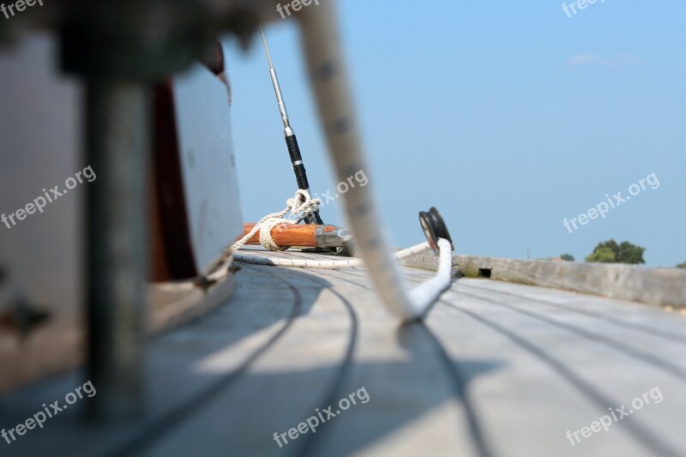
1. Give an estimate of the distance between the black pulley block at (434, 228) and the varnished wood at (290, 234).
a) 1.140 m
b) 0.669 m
b) 0.669 m
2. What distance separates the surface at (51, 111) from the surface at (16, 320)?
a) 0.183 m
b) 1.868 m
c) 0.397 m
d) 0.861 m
a) 0.183 m
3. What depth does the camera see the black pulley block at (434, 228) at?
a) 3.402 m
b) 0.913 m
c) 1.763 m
c) 1.763 m
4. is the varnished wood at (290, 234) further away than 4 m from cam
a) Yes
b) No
b) No
